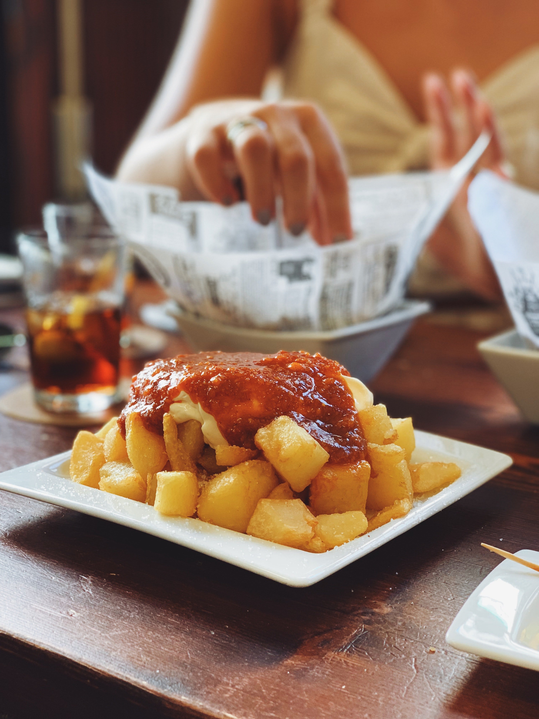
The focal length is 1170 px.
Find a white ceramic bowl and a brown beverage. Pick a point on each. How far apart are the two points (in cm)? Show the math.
White ceramic bowl: at (333, 343), depth ≈ 72.8 cm
Brown beverage: at (75, 347), depth ≈ 75.1 cm
Gap in the image plane ≈ 16.5 cm
Depth gap = 75.1 − 72.8 = 2.3 cm
Distance = √(gap in the image plane² + depth gap²) = √(16.5² + 2.3²) = 16.7 cm
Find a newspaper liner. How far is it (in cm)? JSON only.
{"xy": [280, 260], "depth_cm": 73.3}
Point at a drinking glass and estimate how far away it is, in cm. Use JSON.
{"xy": [73, 316], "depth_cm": 75.7}
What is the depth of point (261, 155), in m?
0.807
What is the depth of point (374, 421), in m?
0.580
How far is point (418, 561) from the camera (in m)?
0.558
